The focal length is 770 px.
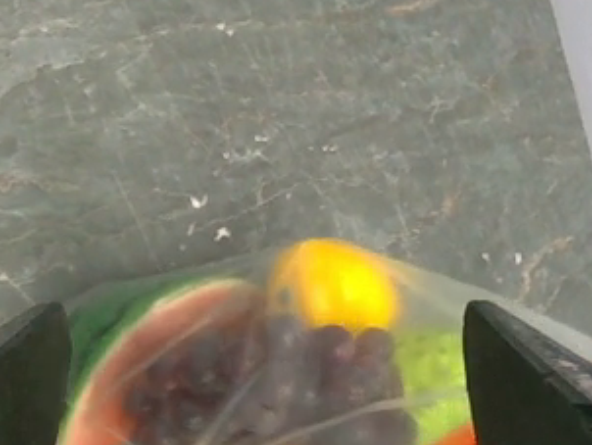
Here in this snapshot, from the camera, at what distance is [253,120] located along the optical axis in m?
0.50

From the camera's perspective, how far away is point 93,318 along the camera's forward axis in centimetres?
38.1

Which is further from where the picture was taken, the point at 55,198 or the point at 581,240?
the point at 581,240

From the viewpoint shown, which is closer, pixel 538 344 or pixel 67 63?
pixel 538 344

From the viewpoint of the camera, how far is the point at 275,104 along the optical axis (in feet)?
1.71

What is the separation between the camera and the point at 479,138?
0.68 metres

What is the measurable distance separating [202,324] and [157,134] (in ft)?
0.48

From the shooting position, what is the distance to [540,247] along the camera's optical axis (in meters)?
0.70

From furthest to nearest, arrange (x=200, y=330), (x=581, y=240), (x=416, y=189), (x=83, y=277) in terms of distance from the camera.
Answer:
(x=581, y=240) > (x=416, y=189) > (x=83, y=277) > (x=200, y=330)

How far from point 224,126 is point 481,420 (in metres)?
0.37

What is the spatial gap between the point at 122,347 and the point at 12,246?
90 millimetres

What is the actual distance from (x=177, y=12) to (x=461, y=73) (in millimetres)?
299

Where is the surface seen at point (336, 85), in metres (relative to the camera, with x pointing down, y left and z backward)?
(-0.102, -0.029, -0.568)

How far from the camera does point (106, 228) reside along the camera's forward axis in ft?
1.35

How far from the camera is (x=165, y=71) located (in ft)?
1.53

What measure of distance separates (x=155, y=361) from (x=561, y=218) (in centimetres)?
51.3

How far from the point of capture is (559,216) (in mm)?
735

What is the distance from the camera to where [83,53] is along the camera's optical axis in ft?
1.41

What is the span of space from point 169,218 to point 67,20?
0.13 meters

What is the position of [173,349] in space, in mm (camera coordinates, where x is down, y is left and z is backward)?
(57, 55, -341)

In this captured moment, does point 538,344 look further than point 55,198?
No

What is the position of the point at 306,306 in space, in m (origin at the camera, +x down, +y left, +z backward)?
(0.038, -0.005, -0.351)

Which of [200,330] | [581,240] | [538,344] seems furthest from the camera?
[581,240]
